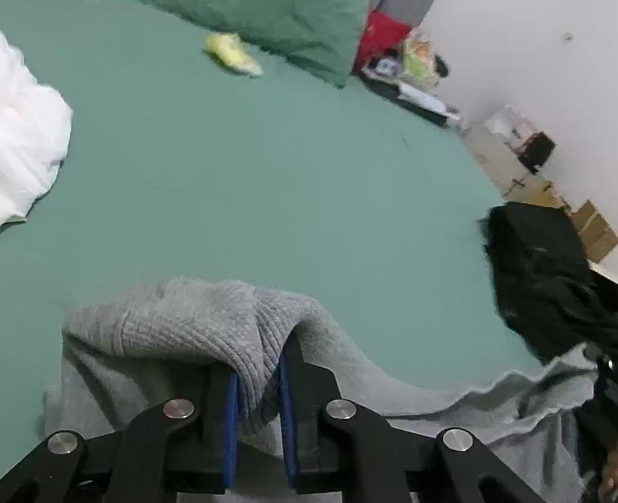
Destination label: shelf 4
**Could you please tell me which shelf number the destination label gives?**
Shelf 4

**If I'm looking through this camera, how far away is point (411,53) (inches)?**
49.2 in

**how far away is the spot located at (540,263) from point (96,481)
Give it in inches.**
31.1 in

**What distance is point (342,73) from the camera at (inches)?**
38.8 in

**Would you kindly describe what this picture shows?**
A black gripper with blue-edged jaws holds a grey ribbed cloth over a green surface, with a white cloth at the left, a dark bundle at the right, and a green cushion and assorted items in the background.

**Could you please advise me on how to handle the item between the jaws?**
Grip it firmly enough to hold a fold, and lift it slowly so that it doesn't slip or snag.

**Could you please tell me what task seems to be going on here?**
Handling a piece of fabric

**Which sits closer to the camera, point (568,81) or the spot located at (540,263), in this frame?**
the spot located at (540,263)

